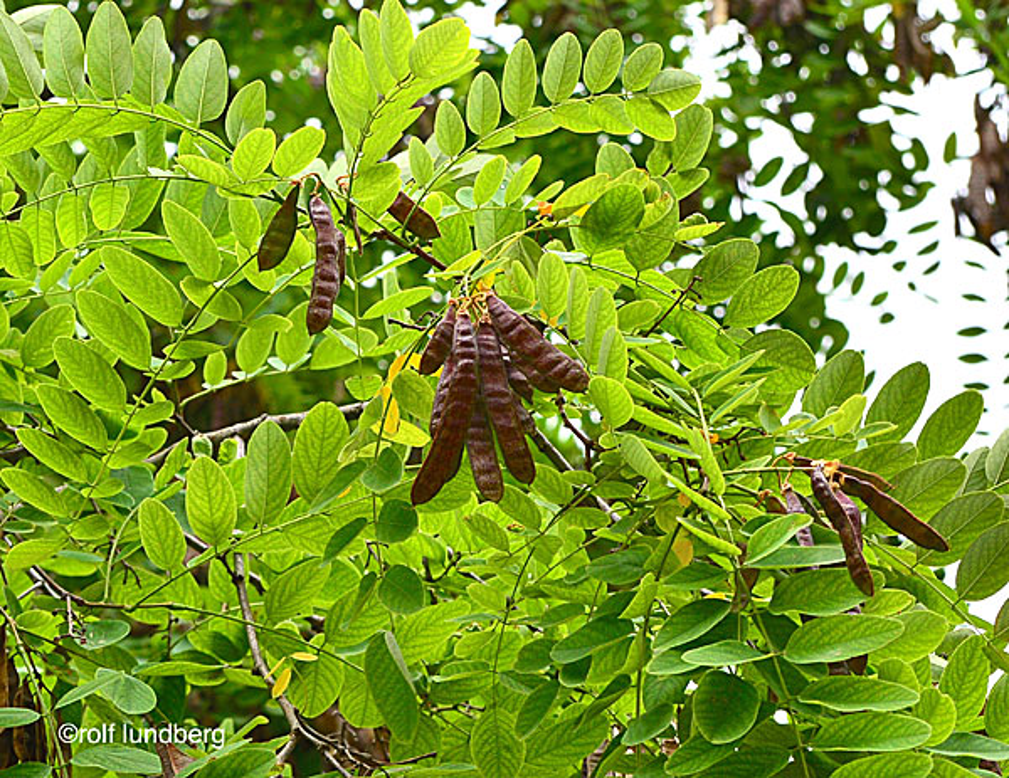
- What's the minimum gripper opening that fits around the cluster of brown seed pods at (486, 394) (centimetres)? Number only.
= 6.5
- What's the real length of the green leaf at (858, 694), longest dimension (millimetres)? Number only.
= 45
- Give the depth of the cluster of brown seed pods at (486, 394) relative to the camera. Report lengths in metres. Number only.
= 0.674
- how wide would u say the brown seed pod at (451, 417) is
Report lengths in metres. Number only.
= 0.011
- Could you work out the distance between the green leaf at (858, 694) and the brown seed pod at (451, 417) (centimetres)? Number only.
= 19.0
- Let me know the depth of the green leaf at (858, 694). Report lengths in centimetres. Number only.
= 65.9
